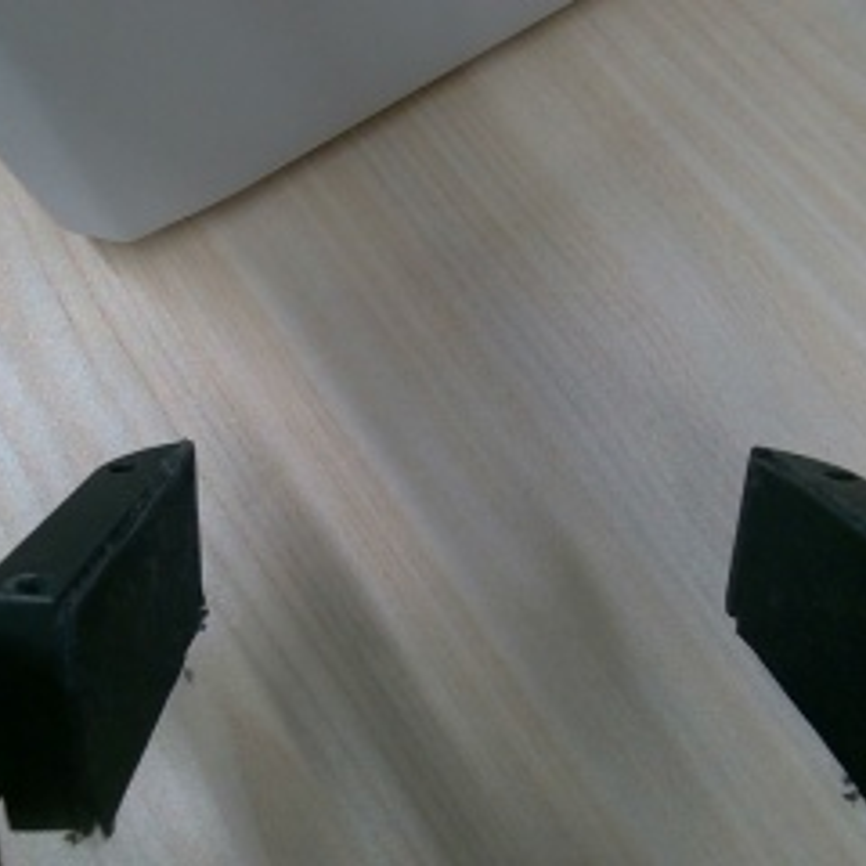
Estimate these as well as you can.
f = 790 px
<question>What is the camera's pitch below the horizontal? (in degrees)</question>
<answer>about 76°</answer>
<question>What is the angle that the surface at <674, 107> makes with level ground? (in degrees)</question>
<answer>about 0°</answer>
